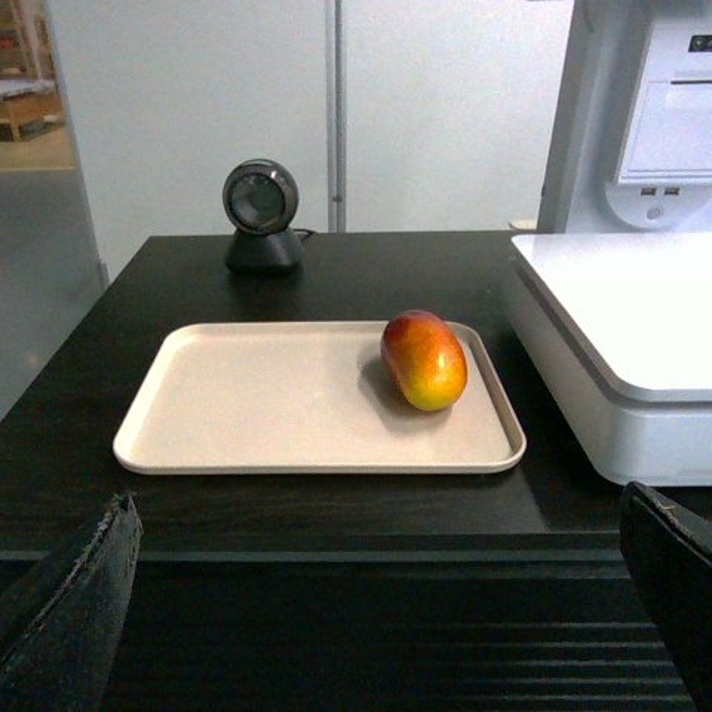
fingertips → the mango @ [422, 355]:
36.5cm.
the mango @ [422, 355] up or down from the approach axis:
Down.
